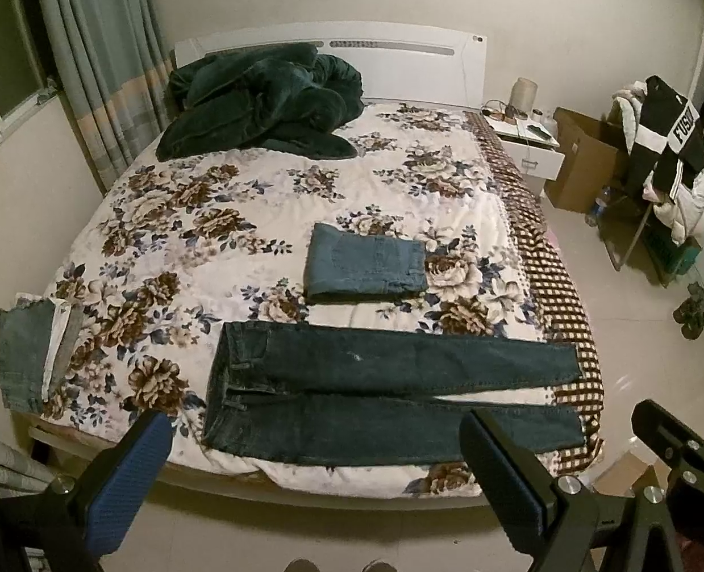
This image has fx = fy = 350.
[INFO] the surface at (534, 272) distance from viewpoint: 94cm.
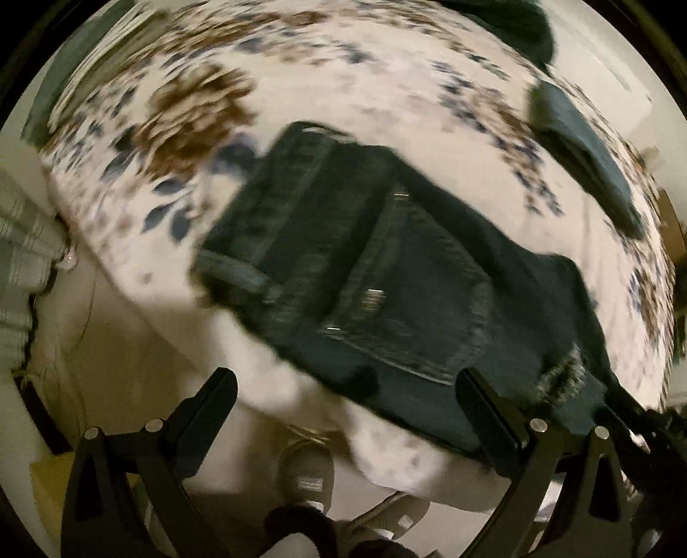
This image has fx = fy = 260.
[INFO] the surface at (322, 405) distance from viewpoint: 17cm.
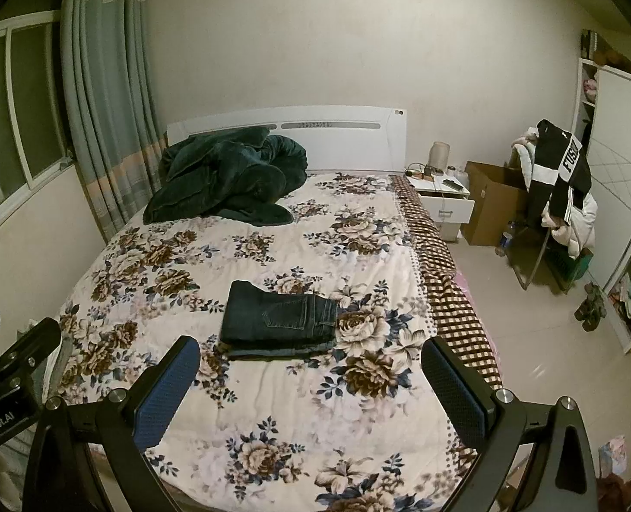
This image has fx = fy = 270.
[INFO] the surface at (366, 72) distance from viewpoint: 148cm.
